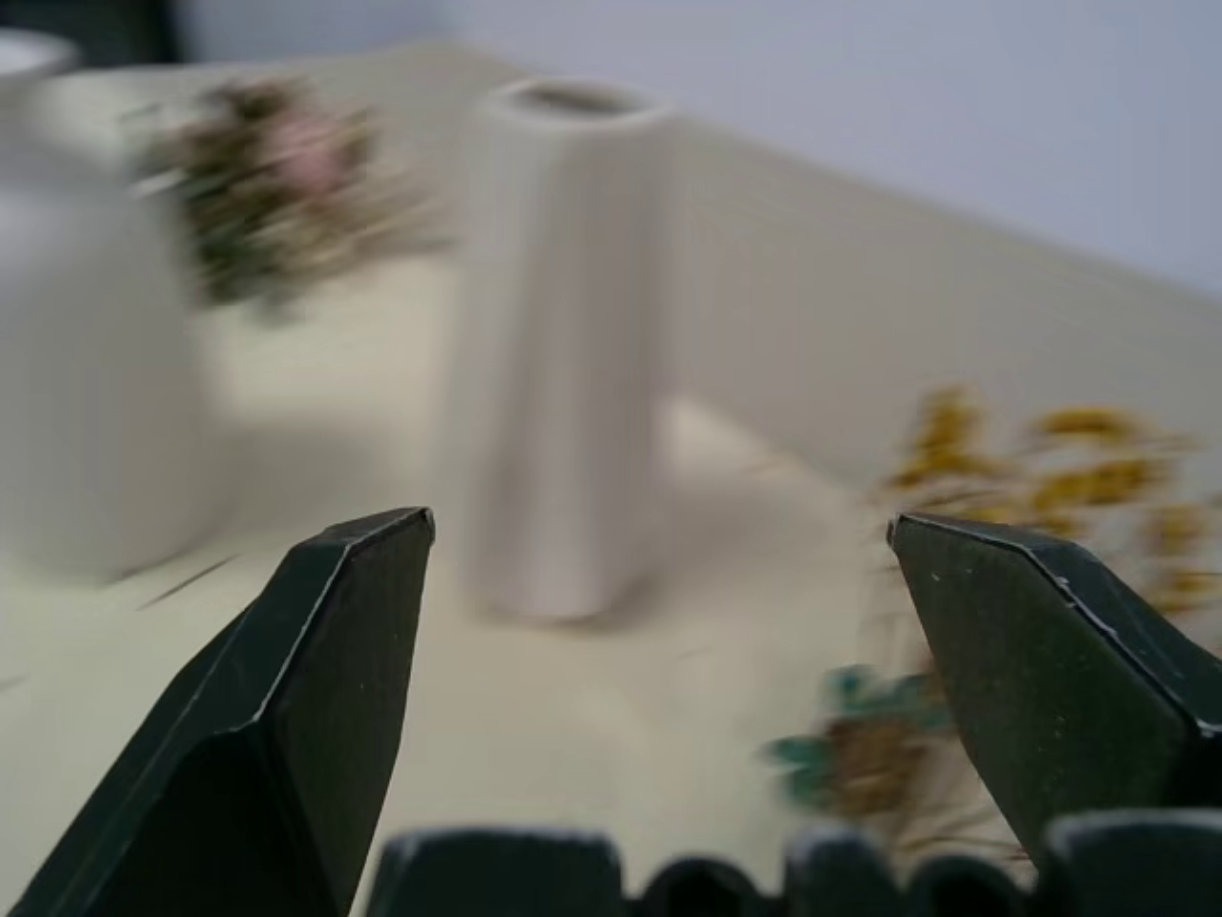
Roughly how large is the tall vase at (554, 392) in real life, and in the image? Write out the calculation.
Real size ~ 15.3 cm
Edges: (543, 621), (570, 81)
Apparent size = sqrt((570 - 543)**2 + (621 - 81)**2) = 541 px
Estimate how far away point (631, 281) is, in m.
0.185
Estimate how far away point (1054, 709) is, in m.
0.071
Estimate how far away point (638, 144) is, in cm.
17.3
